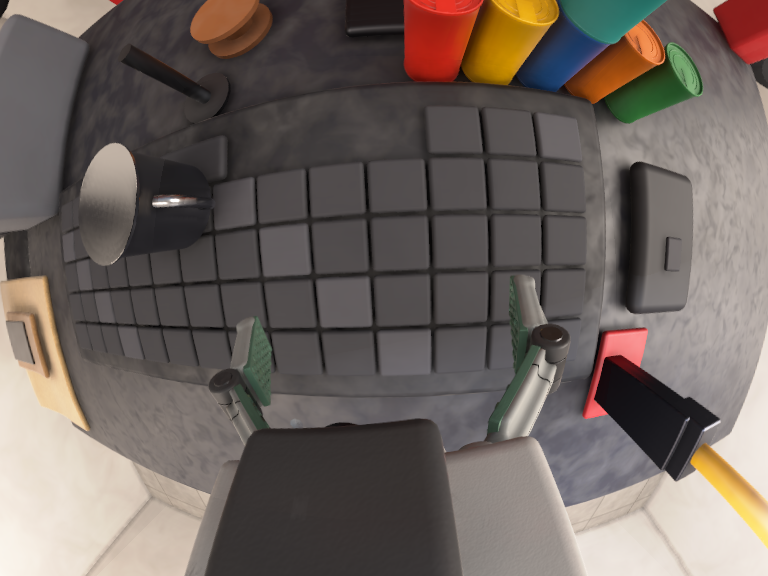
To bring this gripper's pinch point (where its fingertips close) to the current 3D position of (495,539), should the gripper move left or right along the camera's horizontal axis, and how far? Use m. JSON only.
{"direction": "right", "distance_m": 0.019}

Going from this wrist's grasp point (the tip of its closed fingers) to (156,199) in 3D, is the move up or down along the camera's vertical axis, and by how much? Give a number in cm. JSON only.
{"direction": "up", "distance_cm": 8.1}

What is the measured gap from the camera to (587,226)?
9.59 inches

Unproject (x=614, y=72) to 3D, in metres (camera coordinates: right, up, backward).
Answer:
(0.212, 0.199, -0.161)

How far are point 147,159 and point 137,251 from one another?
75mm

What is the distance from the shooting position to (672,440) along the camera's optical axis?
143 mm

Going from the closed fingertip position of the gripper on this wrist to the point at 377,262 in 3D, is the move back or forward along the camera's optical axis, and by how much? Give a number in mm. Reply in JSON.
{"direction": "forward", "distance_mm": 99}

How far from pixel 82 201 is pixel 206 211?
0.13m

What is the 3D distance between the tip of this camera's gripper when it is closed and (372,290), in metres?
0.11

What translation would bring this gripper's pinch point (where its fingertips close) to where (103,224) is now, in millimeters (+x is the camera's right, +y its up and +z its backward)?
(-220, 65, 4)

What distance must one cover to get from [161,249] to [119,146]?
0.336 ft

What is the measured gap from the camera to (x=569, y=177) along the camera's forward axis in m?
0.23

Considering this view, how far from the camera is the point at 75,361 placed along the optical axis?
36.6cm

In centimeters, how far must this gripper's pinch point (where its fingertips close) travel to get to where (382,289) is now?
10.5

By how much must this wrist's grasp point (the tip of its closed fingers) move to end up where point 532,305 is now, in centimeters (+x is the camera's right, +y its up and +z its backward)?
(6.5, 0.7, 3.9)

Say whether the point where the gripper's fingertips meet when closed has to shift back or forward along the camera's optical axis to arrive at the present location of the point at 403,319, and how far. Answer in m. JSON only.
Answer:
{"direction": "forward", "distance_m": 0.108}

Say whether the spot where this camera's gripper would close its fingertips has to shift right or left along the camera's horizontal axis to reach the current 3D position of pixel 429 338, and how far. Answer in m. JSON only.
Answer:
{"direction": "right", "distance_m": 0.042}

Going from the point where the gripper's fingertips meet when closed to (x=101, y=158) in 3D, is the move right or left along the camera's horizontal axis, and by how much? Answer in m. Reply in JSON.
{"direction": "left", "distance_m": 0.228}

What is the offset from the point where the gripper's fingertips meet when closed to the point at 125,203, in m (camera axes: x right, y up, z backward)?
(-0.186, 0.076, 0.008)

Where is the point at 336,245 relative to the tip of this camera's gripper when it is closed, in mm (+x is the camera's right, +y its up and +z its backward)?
(-41, 52, -99)
